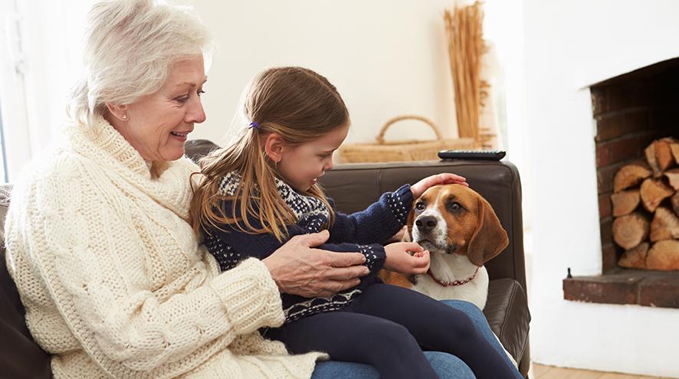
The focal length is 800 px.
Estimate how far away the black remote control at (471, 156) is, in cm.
225.2
